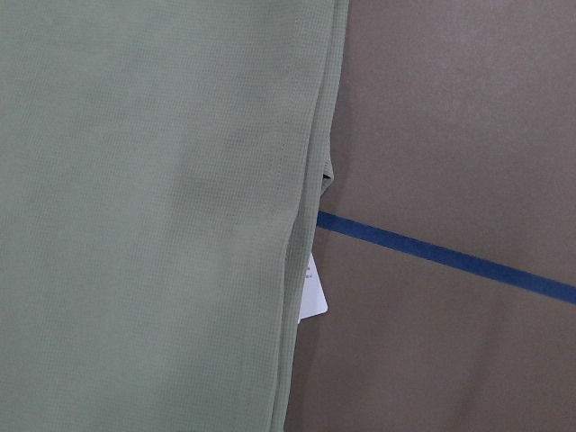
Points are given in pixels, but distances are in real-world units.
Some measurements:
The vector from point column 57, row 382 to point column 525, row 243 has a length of 30.0 cm.
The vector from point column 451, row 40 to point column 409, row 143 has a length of 7.0 cm.
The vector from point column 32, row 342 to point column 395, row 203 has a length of 24.5 cm.
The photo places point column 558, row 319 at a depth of 24.4 cm.
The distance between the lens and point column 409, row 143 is 25.7 cm.
